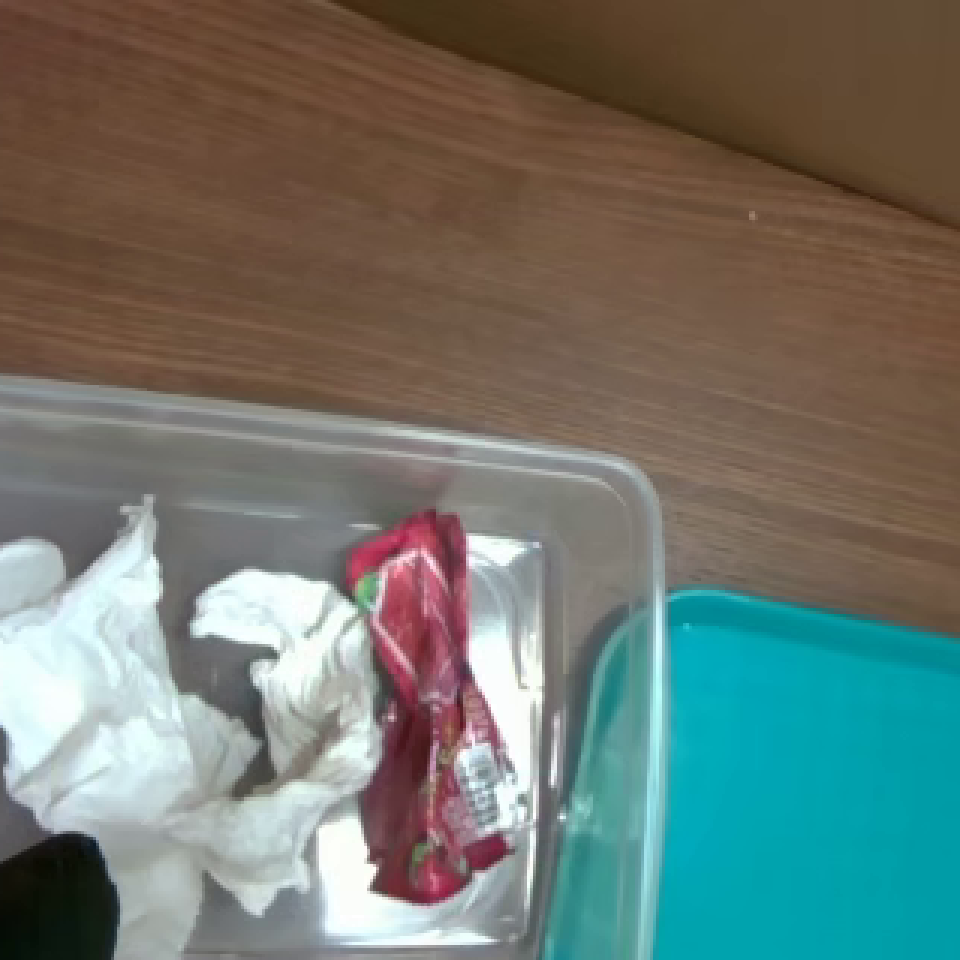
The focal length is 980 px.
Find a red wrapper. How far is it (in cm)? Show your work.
Pixel: (437, 802)
Opposite edges: (393, 530), (454, 892)
Size in pixels = sqrt((454 - 393)^2 + (892 - 530)^2) = 367 px
Physical size ≈ 12.9 cm
Depth = focal length * physical size / size in pixels = 980 * 12.9 / 367 = 34.4 cm
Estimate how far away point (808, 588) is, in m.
0.443
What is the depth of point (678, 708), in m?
0.414
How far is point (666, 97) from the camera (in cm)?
44.2
